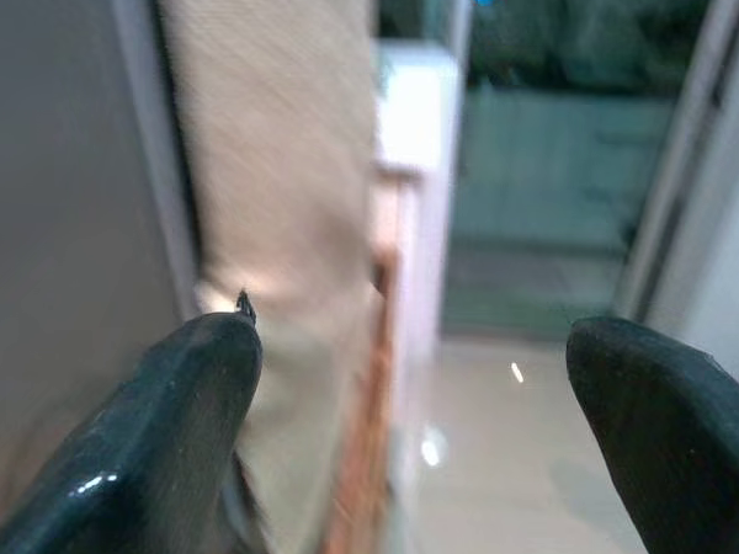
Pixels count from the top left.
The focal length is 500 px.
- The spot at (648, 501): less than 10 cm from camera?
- Yes
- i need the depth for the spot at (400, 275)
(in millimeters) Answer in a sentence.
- The spot at (400, 275) lies at roughly 776 mm from the camera.
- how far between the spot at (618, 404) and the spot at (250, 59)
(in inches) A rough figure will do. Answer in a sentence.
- The estimated distance from the spot at (250, 59) to the spot at (618, 404) is 8 in.
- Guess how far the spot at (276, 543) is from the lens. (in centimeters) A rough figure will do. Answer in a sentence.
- The depth of the spot at (276, 543) is 31 cm.
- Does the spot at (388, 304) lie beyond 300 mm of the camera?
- Yes
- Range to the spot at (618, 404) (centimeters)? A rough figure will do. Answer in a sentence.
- The z-distance from the camera to the spot at (618, 404) is 8 cm.
